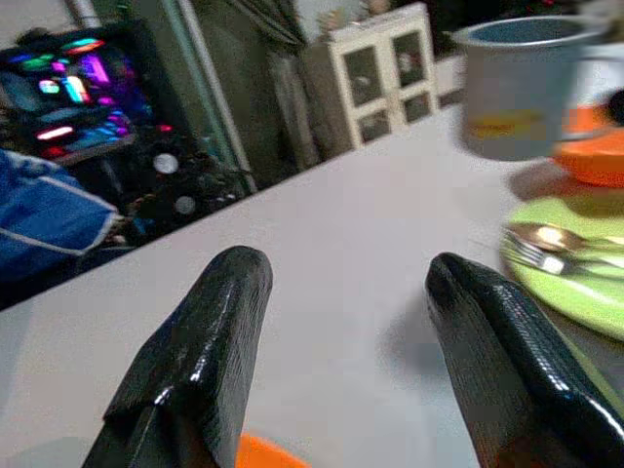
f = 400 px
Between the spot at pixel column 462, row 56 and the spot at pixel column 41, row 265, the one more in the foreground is the spot at pixel column 462, row 56.
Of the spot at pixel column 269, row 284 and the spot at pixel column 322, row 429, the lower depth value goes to the spot at pixel column 269, row 284.
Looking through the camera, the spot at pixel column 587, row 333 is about 27.0 cm away.
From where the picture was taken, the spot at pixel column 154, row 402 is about 5.7 cm away.
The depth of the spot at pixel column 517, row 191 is 46.7 cm.
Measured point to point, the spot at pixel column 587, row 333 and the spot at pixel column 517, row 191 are 23.5 cm apart.
